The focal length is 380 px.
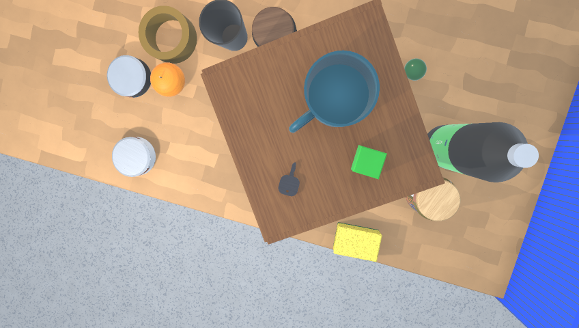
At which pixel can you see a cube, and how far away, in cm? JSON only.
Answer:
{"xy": [369, 162], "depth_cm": 49.2}

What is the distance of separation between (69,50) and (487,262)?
3.304 ft

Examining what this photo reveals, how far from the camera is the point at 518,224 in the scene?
2.570 feet

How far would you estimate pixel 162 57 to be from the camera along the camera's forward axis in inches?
30.12

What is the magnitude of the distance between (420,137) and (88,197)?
1.447m

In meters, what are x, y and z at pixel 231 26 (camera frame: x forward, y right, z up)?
(0.792, -0.121, 0.287)

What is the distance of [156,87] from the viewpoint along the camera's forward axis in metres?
0.764

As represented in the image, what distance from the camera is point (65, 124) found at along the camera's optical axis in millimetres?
844

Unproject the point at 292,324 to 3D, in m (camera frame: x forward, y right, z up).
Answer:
(1.524, 0.012, -0.645)

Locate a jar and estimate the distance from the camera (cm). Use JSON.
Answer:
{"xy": [436, 201], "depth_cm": 70.0}

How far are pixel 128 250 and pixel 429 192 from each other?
1.293 metres

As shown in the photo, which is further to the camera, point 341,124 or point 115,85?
point 115,85

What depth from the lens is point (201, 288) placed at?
1.542 meters

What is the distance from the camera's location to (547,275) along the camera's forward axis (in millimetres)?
687

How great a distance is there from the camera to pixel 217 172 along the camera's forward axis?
82.6cm

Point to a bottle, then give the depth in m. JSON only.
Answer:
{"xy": [483, 149], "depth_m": 0.528}

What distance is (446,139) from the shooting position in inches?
25.47

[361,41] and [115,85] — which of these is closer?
[361,41]

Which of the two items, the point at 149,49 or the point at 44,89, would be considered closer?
the point at 149,49

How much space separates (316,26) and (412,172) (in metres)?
0.240

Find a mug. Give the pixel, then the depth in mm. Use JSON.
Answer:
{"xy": [339, 90], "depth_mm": 518}
